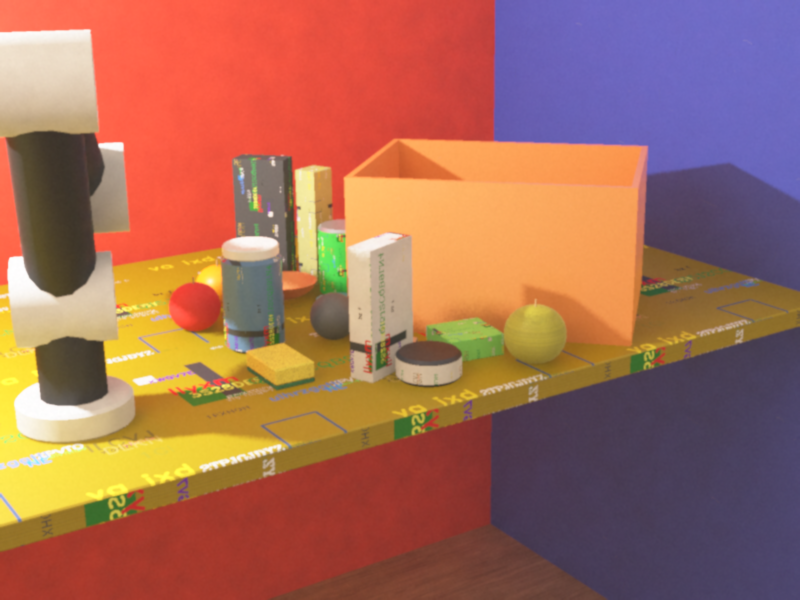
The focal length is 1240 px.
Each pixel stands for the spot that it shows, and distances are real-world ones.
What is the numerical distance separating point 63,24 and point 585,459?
126.1 centimetres

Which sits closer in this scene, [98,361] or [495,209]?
[98,361]

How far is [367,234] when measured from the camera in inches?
68.20

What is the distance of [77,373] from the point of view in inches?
55.77

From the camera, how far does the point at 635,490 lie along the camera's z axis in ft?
7.64

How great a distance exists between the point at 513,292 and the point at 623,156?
0.35 metres

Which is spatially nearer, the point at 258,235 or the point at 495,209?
the point at 495,209

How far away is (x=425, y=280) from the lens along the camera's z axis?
1733mm

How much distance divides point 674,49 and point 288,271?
0.73 meters

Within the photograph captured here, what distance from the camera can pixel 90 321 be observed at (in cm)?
139.1

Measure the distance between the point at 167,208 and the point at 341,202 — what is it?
351 mm

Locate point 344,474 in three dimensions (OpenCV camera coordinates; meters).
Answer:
(-0.112, 0.352, 2.504)

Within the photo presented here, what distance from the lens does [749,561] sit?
211.2 centimetres

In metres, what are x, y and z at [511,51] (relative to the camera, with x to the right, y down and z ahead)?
(0.216, -0.482, 2.405)

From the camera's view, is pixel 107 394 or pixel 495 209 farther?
pixel 495 209

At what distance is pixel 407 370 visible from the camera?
155.9 centimetres

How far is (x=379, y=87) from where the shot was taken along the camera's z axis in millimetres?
2323

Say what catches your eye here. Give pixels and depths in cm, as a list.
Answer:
- box (469, 337): 164.6 cm
